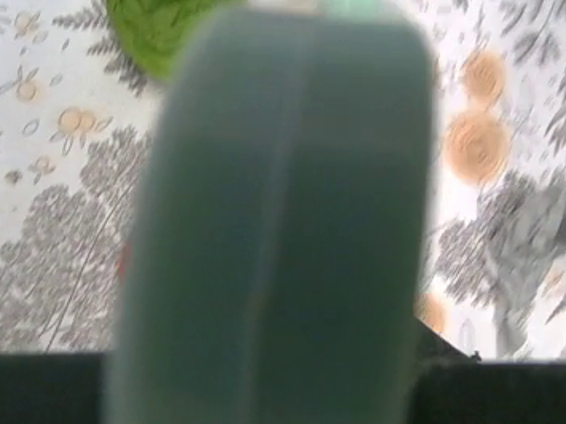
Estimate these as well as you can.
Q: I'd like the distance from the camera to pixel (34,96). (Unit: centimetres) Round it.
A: ~30 centimetres
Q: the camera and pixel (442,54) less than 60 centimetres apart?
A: yes
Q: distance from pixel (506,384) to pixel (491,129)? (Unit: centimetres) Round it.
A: ~35 centimetres
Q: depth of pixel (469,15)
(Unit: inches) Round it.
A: ~14 inches
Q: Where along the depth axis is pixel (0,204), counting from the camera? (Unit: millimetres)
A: ~297 millimetres
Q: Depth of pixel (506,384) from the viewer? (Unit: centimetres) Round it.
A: ~3 centimetres
